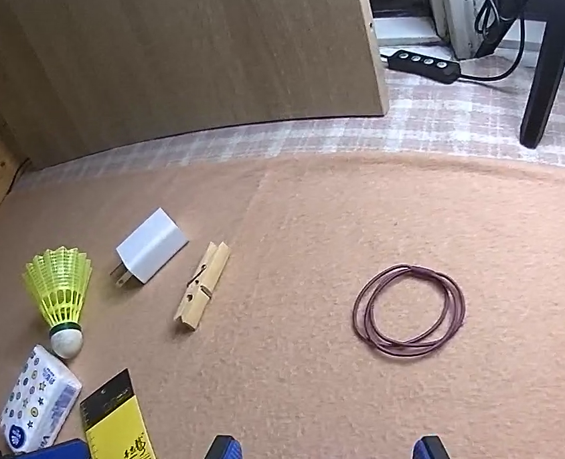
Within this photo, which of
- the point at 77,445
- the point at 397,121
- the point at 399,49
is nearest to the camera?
the point at 77,445

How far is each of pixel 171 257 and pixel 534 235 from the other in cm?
24.4

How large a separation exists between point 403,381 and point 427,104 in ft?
0.743

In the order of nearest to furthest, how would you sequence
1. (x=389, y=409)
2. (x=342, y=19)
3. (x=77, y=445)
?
(x=389, y=409)
(x=77, y=445)
(x=342, y=19)

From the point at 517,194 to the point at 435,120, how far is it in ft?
0.321

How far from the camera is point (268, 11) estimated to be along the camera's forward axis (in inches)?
11.61

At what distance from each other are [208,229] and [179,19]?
19.6cm

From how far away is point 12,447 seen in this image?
222 millimetres

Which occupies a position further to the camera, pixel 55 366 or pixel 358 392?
pixel 55 366

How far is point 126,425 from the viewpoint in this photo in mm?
225

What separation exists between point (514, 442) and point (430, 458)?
0.286 ft

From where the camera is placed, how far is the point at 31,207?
50.8cm

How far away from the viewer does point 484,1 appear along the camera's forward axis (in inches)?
10.89

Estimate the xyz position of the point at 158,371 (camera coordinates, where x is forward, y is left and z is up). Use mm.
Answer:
(241, 79, -85)

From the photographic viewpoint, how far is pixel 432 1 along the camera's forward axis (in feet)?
1.089

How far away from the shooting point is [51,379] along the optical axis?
0.242 m

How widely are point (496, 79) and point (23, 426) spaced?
449 mm

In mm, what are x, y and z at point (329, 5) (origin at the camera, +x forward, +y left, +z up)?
(273, -28, 168)

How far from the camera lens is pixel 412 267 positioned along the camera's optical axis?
0.214m

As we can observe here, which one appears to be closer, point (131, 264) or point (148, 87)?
point (131, 264)

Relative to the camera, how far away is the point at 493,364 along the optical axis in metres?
0.168

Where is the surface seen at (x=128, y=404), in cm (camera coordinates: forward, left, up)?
(23.4, 10.1, -10.5)
